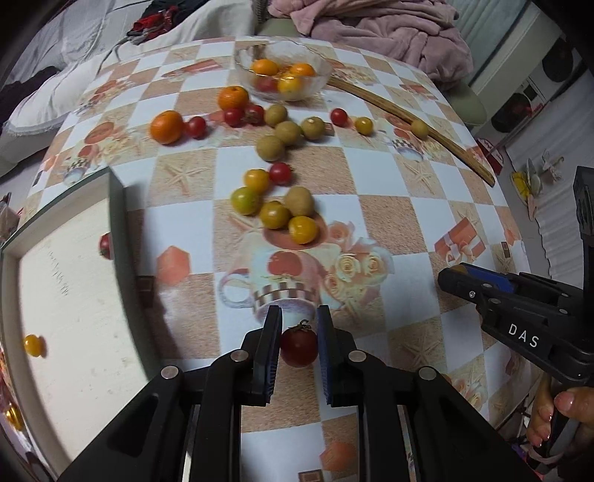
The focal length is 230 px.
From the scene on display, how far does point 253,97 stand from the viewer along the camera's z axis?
23.6 centimetres

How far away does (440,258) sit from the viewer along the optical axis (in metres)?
0.206

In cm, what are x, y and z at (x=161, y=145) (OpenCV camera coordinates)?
(-14.8, -11.5, 19.3)

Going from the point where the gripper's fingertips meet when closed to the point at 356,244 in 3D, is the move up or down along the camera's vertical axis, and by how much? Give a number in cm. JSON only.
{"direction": "up", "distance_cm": 4.3}

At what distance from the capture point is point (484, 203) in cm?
25.8

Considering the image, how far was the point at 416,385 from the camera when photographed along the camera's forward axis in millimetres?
60

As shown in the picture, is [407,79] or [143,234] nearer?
[143,234]

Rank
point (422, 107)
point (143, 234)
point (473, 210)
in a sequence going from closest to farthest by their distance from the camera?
point (143, 234) → point (473, 210) → point (422, 107)

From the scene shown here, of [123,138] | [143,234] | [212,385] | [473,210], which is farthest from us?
[473,210]

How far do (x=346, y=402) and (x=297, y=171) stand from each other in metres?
0.193

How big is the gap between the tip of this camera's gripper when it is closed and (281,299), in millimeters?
38

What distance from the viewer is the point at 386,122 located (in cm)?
26.5

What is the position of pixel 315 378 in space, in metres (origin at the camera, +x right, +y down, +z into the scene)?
(0.012, 0.093, 0.152)

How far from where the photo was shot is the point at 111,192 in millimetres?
136

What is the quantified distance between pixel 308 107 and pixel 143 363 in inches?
12.01

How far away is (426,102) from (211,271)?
46.4cm

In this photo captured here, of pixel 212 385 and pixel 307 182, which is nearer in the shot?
pixel 212 385

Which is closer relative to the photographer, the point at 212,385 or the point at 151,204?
the point at 212,385

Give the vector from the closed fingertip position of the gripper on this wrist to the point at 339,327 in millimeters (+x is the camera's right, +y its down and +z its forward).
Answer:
(31, 22, 37)

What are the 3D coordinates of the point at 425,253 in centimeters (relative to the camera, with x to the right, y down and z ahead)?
(12.5, 0.1, 20.4)

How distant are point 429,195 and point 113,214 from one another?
0.315 metres

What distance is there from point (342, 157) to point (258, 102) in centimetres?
12.7

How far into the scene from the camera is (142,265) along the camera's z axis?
0.154 meters

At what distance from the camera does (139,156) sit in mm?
185

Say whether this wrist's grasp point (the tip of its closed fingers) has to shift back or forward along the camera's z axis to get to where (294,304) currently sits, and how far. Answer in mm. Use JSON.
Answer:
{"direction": "forward", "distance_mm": 37}

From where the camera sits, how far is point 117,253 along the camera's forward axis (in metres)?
0.125

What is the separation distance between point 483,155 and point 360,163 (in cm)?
31.6
